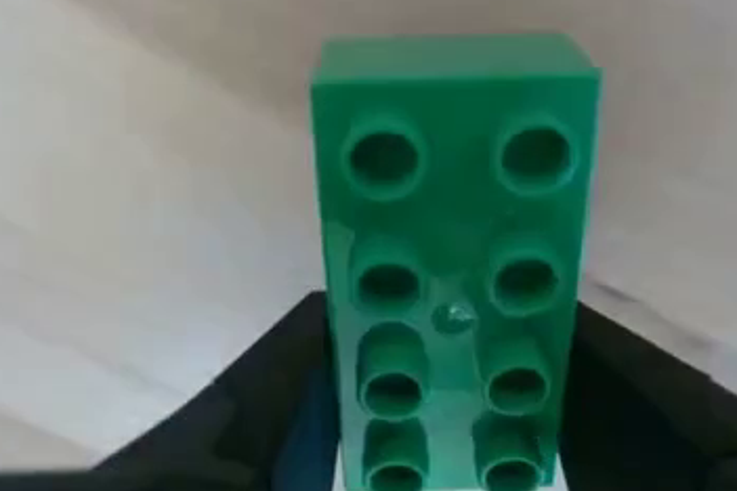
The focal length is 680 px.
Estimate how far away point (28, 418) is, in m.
0.141
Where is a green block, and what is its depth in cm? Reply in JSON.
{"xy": [452, 189], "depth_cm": 7.5}
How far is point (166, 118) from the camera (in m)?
0.109
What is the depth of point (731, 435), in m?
0.062
